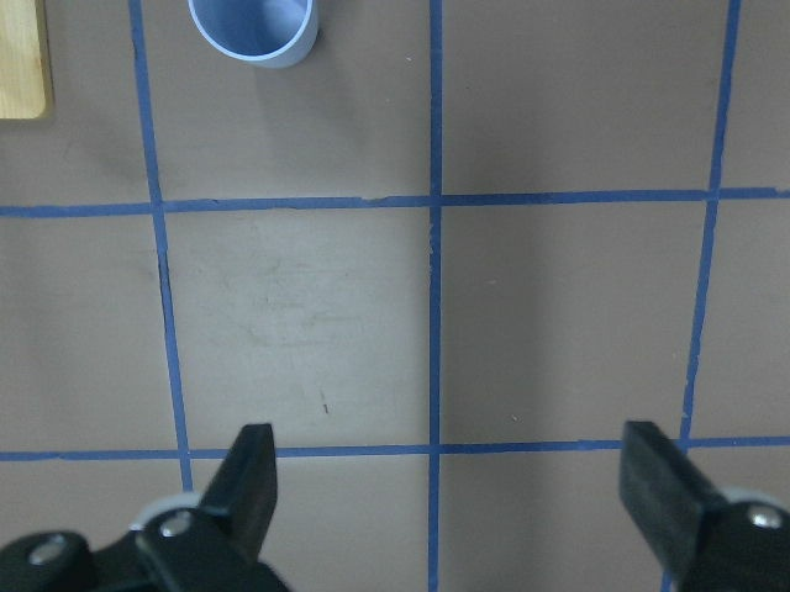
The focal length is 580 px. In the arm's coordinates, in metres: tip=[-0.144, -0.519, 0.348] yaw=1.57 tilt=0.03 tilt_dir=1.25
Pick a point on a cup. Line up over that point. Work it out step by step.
Cup: pixel (257, 27)
Where the gripper would land: (417, 252)
Offset right in the picture ≈ -0.124 m
Offset up in the picture ≈ 0.183 m
Picture right, in the arm's axes = (cos(yaw), sin(yaw)) = (cos(1.57), sin(1.57)) = (0.001, 1.000)
Picture up, in the arm's axes = (-sin(yaw), cos(yaw)) = (-1.000, 0.001)
Move = offset right × picture right + offset up × picture up = -0.124 × (0.001, 1.000) + 0.183 × (-1.000, 0.001) = (-0.183, -0.124) m
Target = tip + move = (-0.144, -0.519) + (-0.183, -0.124) = (-0.327, -0.643) m
Distance to move = √((-0.183)² + (-0.124)²) = 0.221 m
Lined up before moving (within 0.02 m)? 0.221 ≥ 0.02, so no
